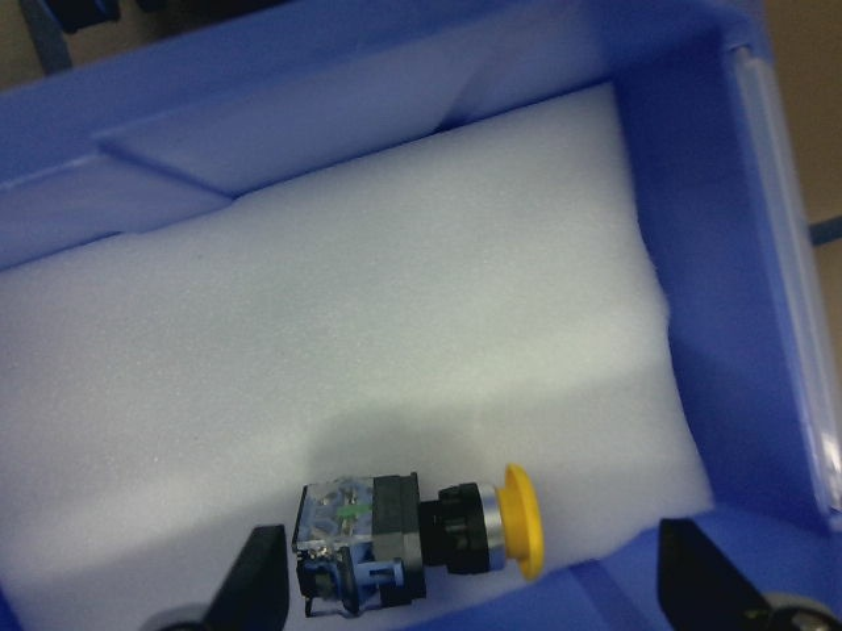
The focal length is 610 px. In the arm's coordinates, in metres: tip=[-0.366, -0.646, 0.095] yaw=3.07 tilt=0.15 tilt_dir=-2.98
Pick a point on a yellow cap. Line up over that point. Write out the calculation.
Yellow cap: at (516, 498)
Spot straight below the gripper: (447, 493)
Offset right in the image ~ 0.020 m
Offset up in the image ~ -0.002 m
Image right, in the arm's axes = (cos(yaw), sin(yaw)) = (cos(3.07), sin(3.07)) = (-0.997, 0.072)
Image up, in the arm's axes = (-sin(yaw), cos(yaw)) = (-0.072, -0.997)
Move = offset right * image right + offset up * image up = 0.020 * (-0.997, 0.072) + (-0.002) * (-0.072, -0.997) = (-0.020, 0.003) m
New position = tip + move = (-0.366, -0.646) + (-0.020, 0.003) = (-0.386, -0.643) m
Distance to move = sqrt((-0.020)**2 + 0.003**2) = 0.02022 m
Lined up before the move (within 0.02 m)? 0.02022 >= 0.02, so no
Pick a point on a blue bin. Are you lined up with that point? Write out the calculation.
Blue bin: at (200, 118)
Spot straight below the gripper: (447, 493)
Offset right in the image ~ -0.055 m
Offset up in the image ~ 0.096 m
Image right, in the arm's axes = (cos(yaw), sin(yaw)) = (cos(3.07), sin(3.07)) = (-0.997, 0.072)
Image up, in the arm's axes = (-sin(yaw), cos(yaw)) = (-0.072, -0.997)
Move = offset right * image right + offset up * image up = -0.055 * (-0.997, 0.072) + 0.096 * (-0.072, -0.997) = (0.048, -0.100) m
New position = tip + move = (-0.366, -0.646) + (0.048, -0.100) = (-0.318, -0.746) m
Distance to move = sqrt(0.048**2 + (-0.100)**2) = 0.111 m
Lined up (within 0.02 m)? 0.111 >= 0.02, so no
